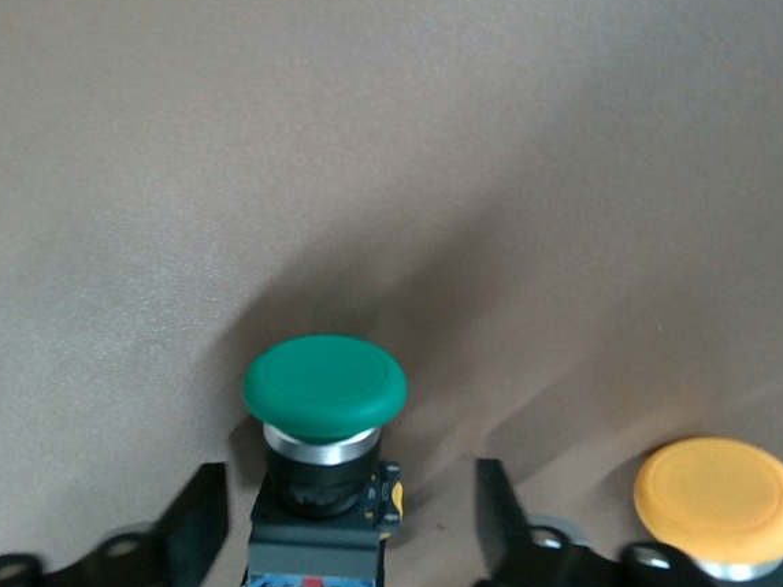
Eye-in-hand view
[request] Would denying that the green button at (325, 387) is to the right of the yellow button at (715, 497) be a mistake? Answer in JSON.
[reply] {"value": "no"}
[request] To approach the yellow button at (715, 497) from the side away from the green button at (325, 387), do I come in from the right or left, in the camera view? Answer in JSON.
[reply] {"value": "right"}
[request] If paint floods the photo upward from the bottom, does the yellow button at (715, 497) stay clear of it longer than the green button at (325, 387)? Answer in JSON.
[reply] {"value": "no"}
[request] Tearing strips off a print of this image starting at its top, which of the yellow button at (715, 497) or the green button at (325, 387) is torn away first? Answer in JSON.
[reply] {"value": "the green button"}
